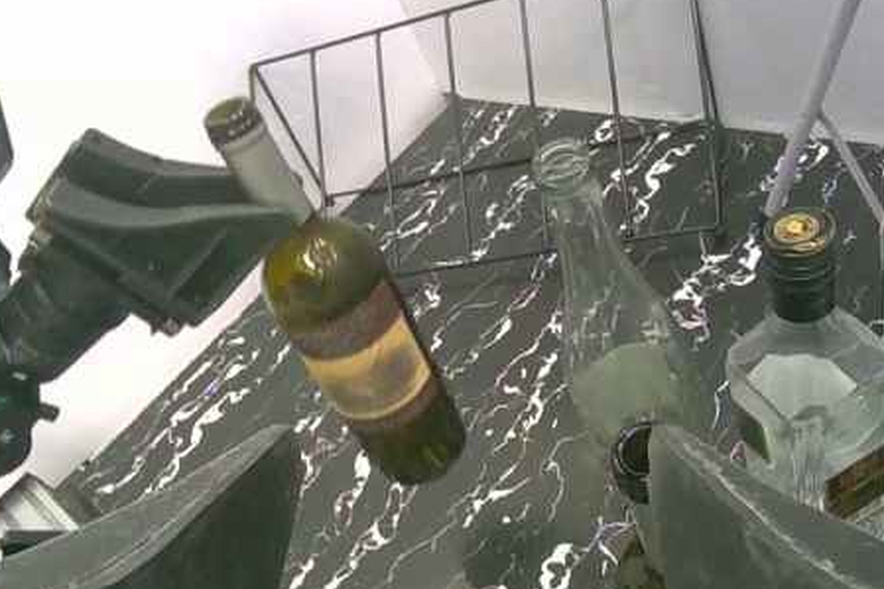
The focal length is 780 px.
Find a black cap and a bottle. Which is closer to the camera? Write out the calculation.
Black cap: at (235, 115), depth ≈ 37.9 cm
Bottle: at (341, 308), depth ≈ 43.4 cm
Compare the depths: 37.9 < 43.4
Closer: black cap
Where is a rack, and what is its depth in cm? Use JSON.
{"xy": [384, 186], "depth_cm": 100.7}
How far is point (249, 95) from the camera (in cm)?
92.0
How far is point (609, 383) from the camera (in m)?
0.471
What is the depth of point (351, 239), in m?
0.435
